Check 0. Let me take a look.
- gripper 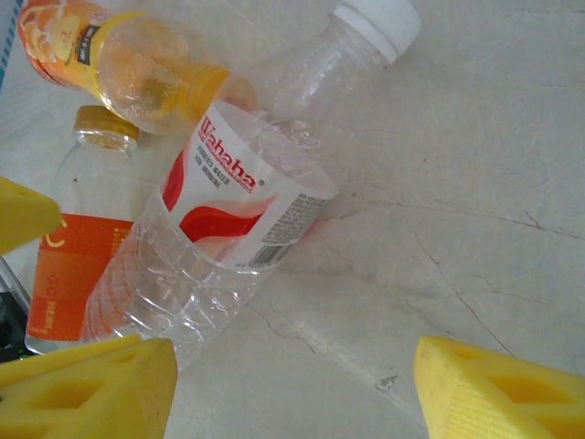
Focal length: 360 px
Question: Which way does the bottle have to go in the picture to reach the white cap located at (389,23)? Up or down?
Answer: up

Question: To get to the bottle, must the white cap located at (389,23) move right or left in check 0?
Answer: left

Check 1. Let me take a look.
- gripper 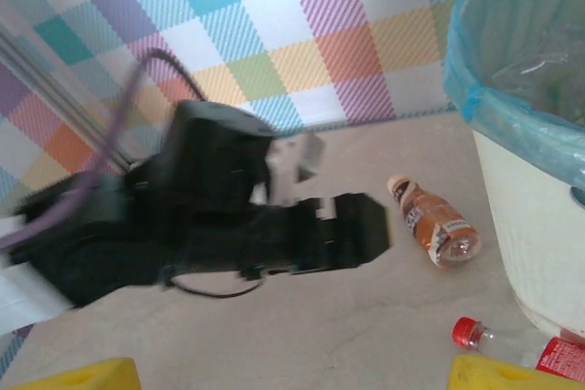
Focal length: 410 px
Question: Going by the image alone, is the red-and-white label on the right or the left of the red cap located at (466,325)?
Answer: right

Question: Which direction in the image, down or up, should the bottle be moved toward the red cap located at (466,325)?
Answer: down

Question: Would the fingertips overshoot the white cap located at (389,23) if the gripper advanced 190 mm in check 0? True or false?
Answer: true

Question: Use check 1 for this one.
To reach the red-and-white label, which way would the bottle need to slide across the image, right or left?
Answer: right

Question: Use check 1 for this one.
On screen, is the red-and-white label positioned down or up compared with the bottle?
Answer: down

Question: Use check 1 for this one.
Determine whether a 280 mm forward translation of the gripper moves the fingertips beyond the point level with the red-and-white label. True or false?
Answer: true

